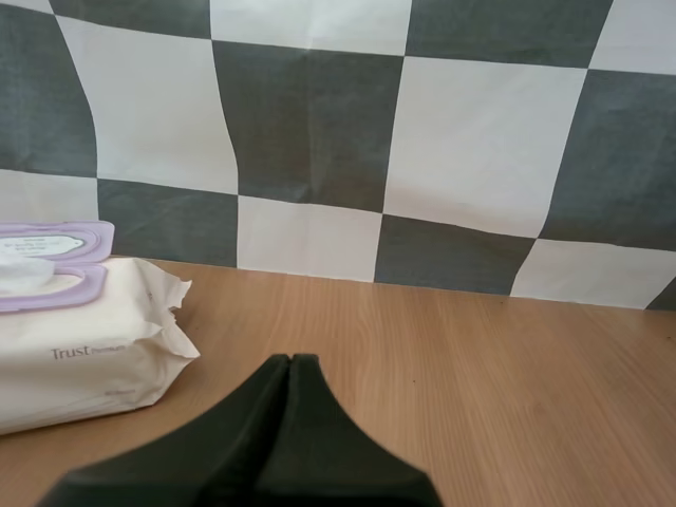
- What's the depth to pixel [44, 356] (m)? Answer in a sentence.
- The z-distance from the camera to pixel [44, 356] is 0.233 metres.
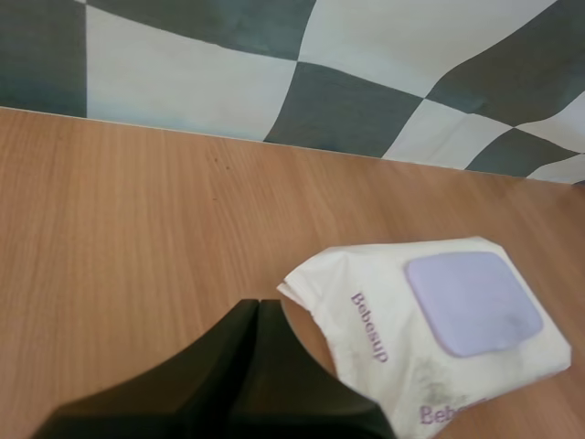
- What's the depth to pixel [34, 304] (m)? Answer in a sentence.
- The z-distance from the camera to pixel [34, 304] is 0.200 metres.
